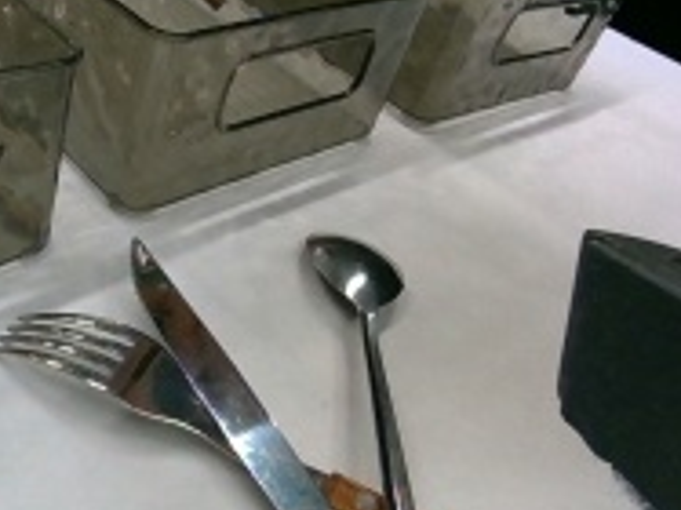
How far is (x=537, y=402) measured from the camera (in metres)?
0.287

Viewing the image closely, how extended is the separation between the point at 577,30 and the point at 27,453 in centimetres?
37.2

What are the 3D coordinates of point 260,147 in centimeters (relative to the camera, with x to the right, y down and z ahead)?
(-3.3, -4.3, 31.8)

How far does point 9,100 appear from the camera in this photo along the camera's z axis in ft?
0.664

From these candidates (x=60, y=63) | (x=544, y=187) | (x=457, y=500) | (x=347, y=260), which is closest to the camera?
(x=60, y=63)

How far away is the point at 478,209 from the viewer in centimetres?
37.0

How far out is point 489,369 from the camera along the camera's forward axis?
291mm

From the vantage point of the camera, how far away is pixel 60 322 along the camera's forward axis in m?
0.227

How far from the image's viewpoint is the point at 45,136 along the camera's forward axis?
22.3cm

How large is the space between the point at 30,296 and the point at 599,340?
19.2 cm

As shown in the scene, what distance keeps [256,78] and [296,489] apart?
0.209m

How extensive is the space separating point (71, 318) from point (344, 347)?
94 millimetres

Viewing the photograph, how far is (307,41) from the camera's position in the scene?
0.969 feet

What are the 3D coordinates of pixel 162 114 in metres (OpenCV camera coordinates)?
(-0.060, -0.047, 0.259)

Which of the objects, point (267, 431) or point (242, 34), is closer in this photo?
point (267, 431)

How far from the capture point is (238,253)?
0.960 ft

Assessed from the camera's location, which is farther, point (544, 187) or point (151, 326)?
point (544, 187)

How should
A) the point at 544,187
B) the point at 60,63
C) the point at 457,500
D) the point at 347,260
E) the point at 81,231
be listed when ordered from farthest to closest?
the point at 544,187, the point at 347,260, the point at 81,231, the point at 457,500, the point at 60,63

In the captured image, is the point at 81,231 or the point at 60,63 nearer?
the point at 60,63

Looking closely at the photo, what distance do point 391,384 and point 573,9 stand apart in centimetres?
25.6

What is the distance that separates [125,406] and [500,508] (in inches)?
4.48

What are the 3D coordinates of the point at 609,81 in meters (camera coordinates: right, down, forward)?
(0.164, -0.109, 0.533)

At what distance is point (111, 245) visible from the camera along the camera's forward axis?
27.2cm
